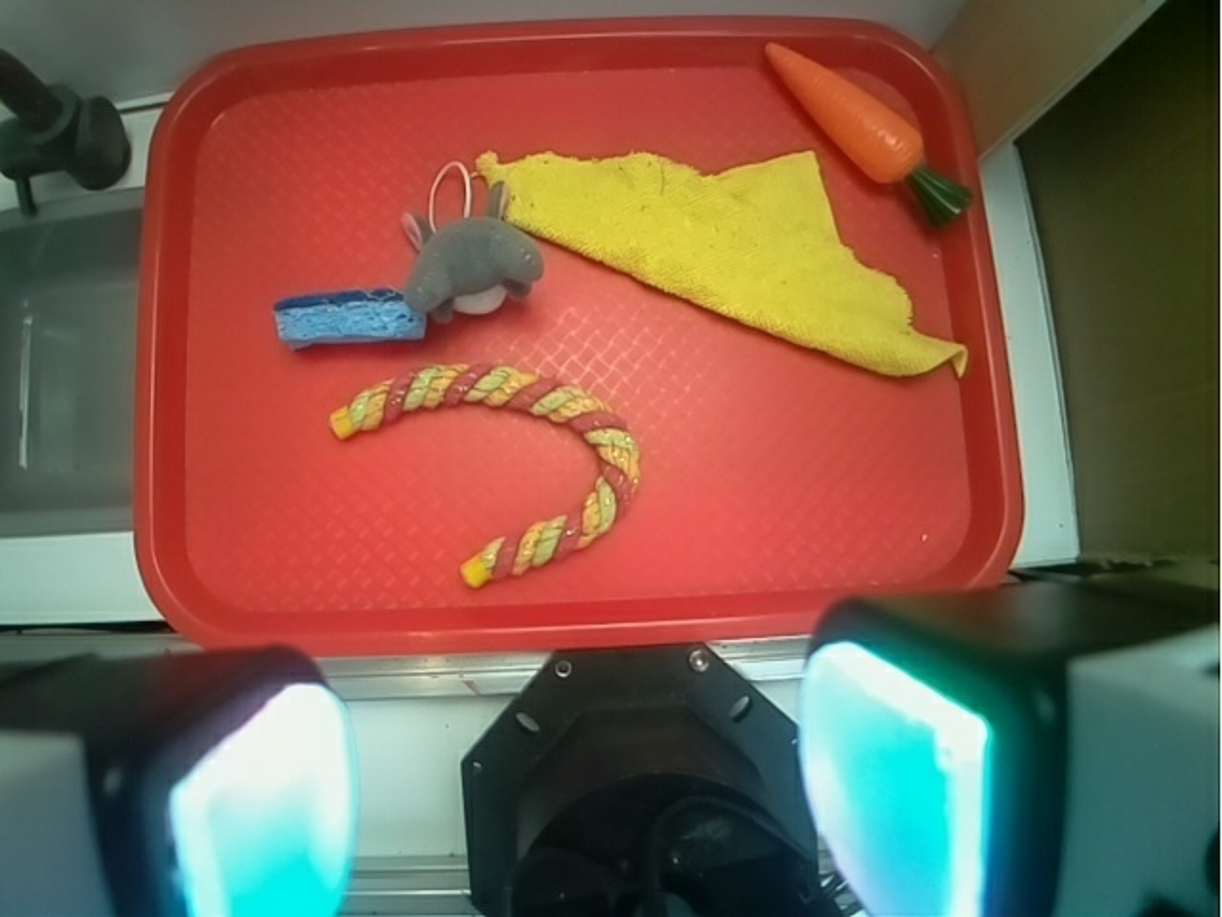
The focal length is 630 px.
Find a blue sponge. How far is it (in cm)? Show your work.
Position in the image: (348, 318)
Endpoints: (275, 323), (418, 313)
Size in pixels = sqrt((418 - 275)^2 + (323 - 313)^2) = 143 px
True size ≈ 6.4 cm
Depth = focal length * true size / size in pixels = 630 * 6.4 / 143 = 28.2 cm
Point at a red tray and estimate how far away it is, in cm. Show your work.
Position in the image: (212, 575)
Endpoints: (140, 352), (997, 318)
Size in pixels = sqrt((997 - 140)^2 + (352 - 318)^2) = 858 px
True size ≈ 40.0 cm
Depth = focal length * true size / size in pixels = 630 * 40.0 / 858 = 29.4 cm
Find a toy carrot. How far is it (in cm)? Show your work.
Position in the image: (860, 119)
Endpoints: (846, 153), (883, 105)
Size in pixels = sqrt((883 - 846)^2 + (153 - 105)^2) = 61 px
True size ≈ 2.8 cm
Depth = focal length * true size / size in pixels = 630 * 2.8 / 61 = 28.9 cm
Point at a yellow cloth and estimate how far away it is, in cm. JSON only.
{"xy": [736, 247], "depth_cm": 28.6}
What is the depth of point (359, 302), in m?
0.275
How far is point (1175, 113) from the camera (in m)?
0.221
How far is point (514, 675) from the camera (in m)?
0.277
